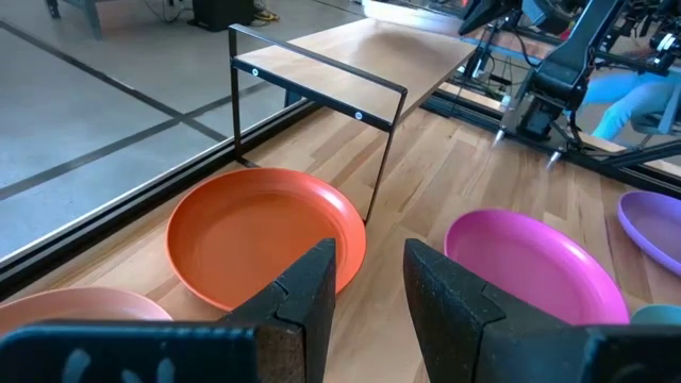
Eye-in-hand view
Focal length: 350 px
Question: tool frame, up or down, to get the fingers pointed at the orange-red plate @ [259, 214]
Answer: Down.

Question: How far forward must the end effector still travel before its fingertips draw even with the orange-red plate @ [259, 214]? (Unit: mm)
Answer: 270 mm.

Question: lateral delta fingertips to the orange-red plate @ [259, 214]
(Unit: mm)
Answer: Left 108 mm.

